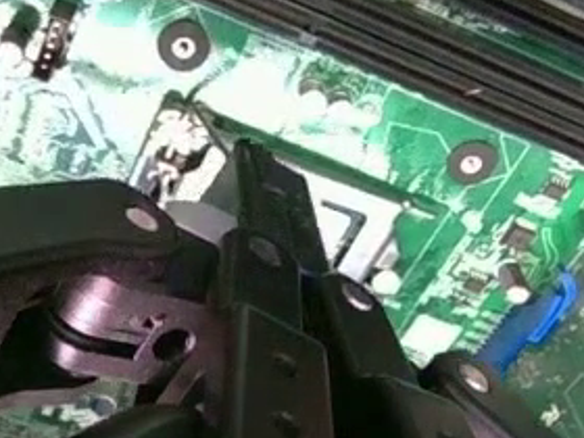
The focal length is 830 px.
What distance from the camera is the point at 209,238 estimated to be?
133mm

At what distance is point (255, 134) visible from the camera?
20.0 cm

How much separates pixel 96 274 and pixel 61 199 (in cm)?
1.1

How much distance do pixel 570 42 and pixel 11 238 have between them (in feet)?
0.449

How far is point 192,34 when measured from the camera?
186 millimetres

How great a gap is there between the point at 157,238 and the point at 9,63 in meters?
0.084

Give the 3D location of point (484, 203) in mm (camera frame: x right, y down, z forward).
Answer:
(48, -4, 215)

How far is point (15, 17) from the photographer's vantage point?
181 mm

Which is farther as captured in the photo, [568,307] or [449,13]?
[568,307]

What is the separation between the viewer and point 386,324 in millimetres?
129

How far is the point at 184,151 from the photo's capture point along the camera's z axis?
0.650 feet

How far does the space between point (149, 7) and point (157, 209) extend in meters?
0.078

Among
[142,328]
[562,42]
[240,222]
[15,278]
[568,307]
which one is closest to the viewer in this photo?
[15,278]

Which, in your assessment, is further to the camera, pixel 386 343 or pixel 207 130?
pixel 207 130

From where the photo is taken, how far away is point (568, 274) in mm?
211

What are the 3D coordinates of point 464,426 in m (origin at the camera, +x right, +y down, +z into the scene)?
(0.021, 0.026, 0.103)

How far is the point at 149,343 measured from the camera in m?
0.116

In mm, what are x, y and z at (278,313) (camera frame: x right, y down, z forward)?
(-2, 13, 110)

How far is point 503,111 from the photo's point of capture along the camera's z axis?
0.196 m

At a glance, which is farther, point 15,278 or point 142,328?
point 142,328

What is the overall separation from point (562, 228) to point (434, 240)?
1.26 inches

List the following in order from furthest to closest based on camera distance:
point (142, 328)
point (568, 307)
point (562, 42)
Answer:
point (568, 307), point (562, 42), point (142, 328)

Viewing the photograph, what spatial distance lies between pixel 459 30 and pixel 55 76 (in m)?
0.092
